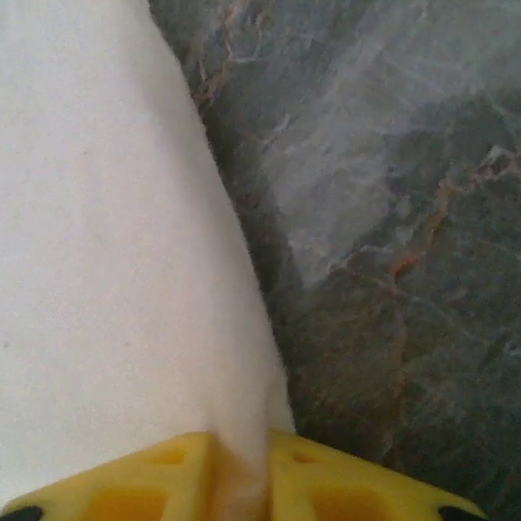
lateral correction for the cloth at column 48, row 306:
Left 1.6 in.
the cloth camera depth:
4.1 in.
gripper line to the cloth, vertical (wrist cam):
Up 0.8 in.
